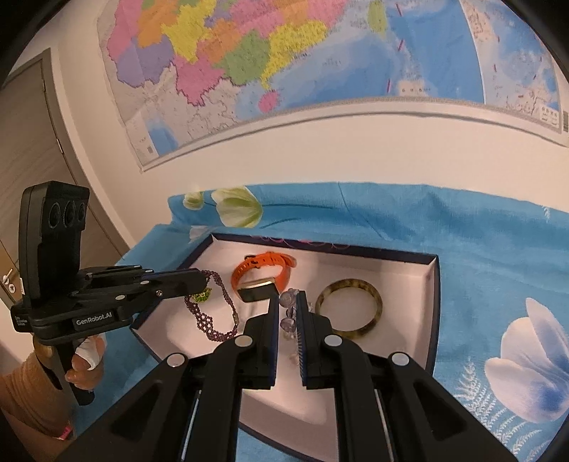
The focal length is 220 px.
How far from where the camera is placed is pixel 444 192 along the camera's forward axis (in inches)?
8.27

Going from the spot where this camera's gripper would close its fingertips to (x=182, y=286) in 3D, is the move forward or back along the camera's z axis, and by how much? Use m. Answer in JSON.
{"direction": "forward", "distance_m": 0.021}

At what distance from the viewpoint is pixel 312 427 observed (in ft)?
0.39

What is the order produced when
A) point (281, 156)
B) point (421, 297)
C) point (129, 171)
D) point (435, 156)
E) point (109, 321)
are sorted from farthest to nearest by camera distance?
point (129, 171) > point (281, 156) > point (435, 156) > point (421, 297) > point (109, 321)

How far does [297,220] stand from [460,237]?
23.9cm

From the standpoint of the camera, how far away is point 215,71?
0.24m

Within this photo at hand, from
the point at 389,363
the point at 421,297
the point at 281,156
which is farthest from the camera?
the point at 281,156

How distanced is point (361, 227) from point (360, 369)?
24.2cm

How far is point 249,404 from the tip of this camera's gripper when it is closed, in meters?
0.10

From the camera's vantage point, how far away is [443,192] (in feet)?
0.69

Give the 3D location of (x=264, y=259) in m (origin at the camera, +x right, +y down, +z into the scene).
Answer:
(-0.026, 0.016, 0.260)

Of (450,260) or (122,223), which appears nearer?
(450,260)

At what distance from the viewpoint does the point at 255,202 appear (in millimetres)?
366

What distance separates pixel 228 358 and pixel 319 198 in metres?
0.26

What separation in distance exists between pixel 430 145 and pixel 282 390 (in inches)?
11.57

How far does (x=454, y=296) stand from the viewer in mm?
157

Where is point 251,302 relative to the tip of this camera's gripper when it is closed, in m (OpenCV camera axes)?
(-0.038, 0.024, 0.099)

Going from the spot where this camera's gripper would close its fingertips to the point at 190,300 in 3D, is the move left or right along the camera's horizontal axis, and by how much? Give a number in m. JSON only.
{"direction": "left", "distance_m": 0.082}

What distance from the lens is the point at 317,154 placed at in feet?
0.92

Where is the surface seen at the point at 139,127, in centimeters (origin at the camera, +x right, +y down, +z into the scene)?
(-38.2, -30.8, 41.2)

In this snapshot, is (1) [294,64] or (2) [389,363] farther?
(1) [294,64]

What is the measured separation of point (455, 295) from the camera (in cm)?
15.7

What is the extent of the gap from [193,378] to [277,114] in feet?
1.00

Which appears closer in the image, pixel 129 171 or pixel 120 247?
pixel 129 171

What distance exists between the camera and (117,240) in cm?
105.0

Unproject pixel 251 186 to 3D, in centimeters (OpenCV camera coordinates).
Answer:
(-6.0, -10.4, 36.8)

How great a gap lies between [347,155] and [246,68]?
0.619 ft
